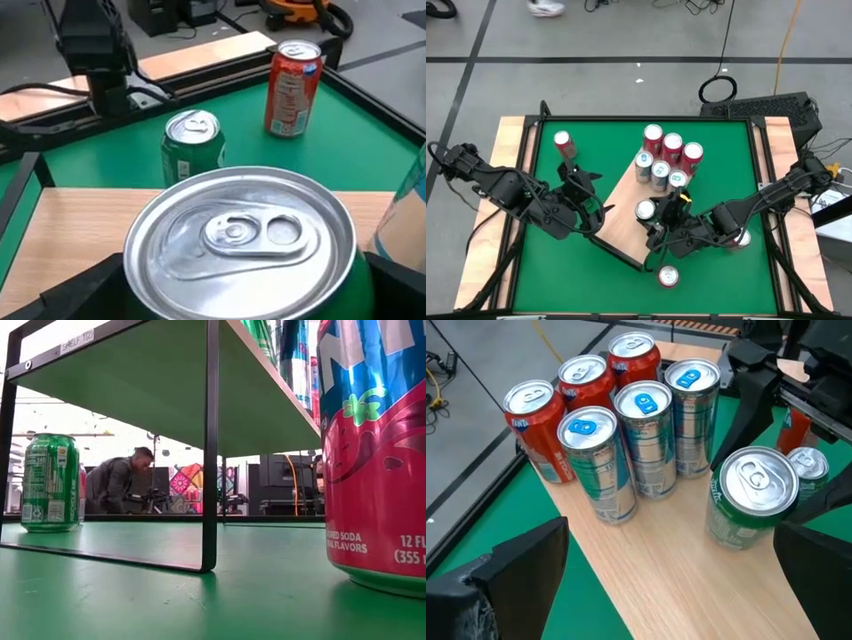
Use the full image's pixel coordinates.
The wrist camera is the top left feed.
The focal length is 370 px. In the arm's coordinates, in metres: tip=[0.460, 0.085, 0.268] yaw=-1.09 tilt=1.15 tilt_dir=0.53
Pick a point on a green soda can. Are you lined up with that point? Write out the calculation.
Green soda can: pixel (245, 282)
Spot straight below the gripper: (241, 267)
Gap right in the picture ≈ 0.001 m
Gap up in the picture ≈ -0.020 m
Picture right, in the arm's axes = (cos(yaw), sin(yaw)) = (cos(-1.09), sin(-1.09)) = (0.462, -0.887)
Picture up, in the arm's axes = (-sin(yaw), cos(yaw)) = (0.887, 0.462)
Move = gap right × picture right + gap up × picture up = 0.001 × (0.462, -0.887) + (-0.020) × (0.887, 0.462) = (-0.017, -0.010) m
Goal = tip + move = (0.460, 0.085) + (-0.017, -0.010) = (0.443, 0.075) m
Distance to move = √((-0.017)² + (-0.010)²) = 0.01972 m
Lined up (within 0.02 m)? 0.01972 < 0.02, so yes
